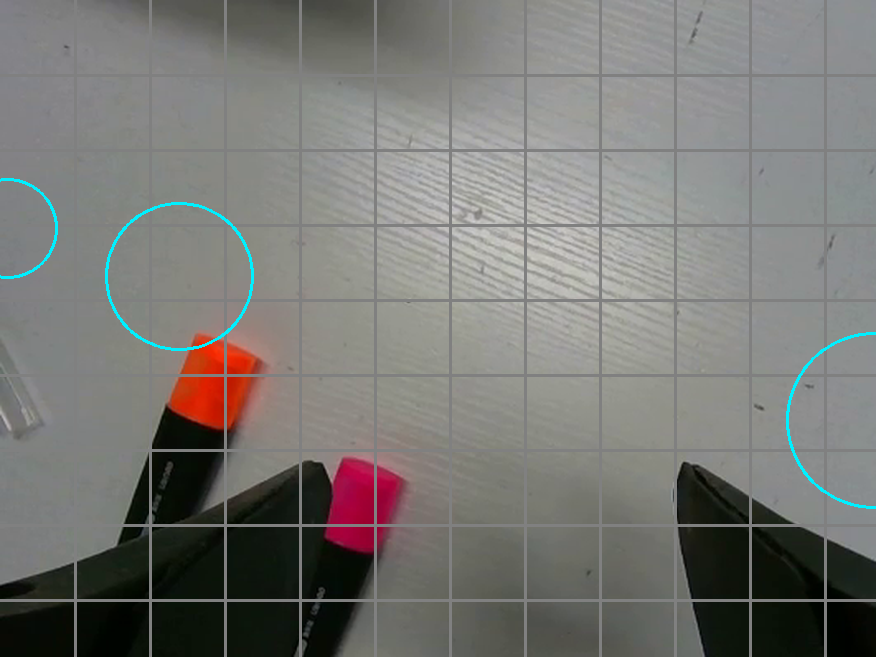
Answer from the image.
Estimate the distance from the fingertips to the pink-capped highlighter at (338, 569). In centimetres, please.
14.2 centimeters.
